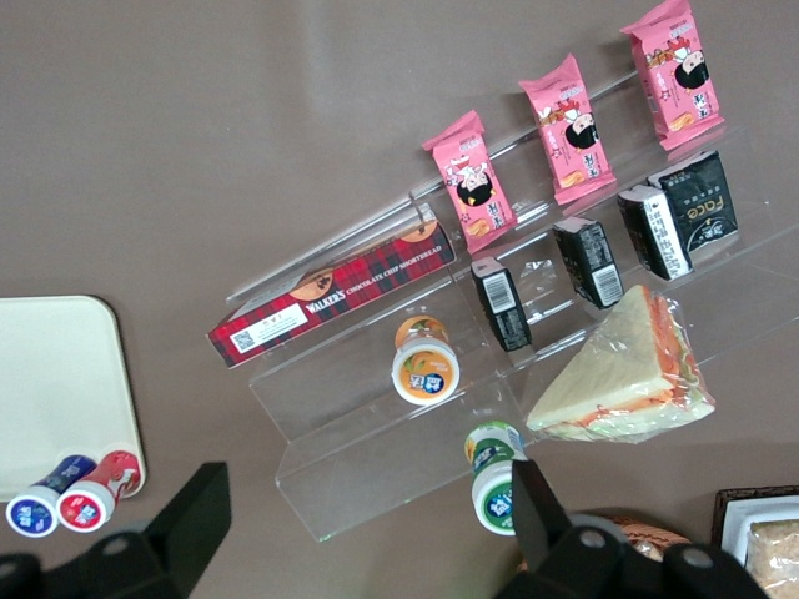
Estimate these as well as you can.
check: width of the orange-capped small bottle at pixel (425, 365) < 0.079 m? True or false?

True

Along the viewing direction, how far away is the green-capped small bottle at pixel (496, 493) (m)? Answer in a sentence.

Seen from the camera, the green-capped small bottle at pixel (496, 493) lies at a depth of 0.35 m.

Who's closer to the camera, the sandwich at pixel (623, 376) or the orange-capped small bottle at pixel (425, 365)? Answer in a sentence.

Between the sandwich at pixel (623, 376) and the orange-capped small bottle at pixel (425, 365), the one more in the foreground is the sandwich.

